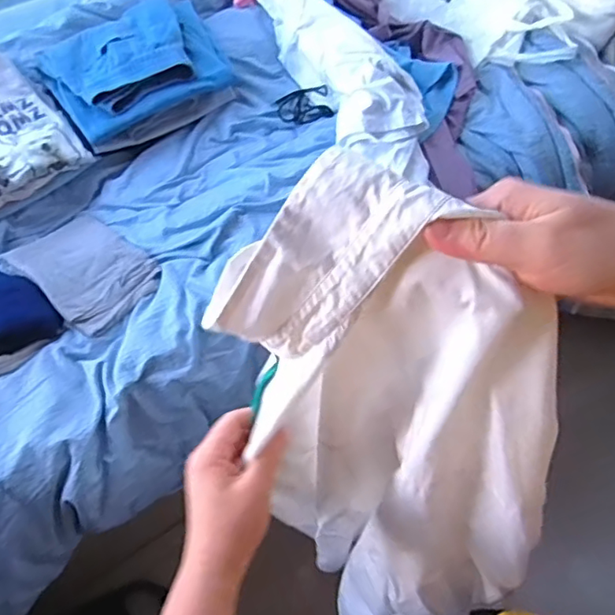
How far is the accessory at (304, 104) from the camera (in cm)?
106.6
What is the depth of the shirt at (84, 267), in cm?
88.5
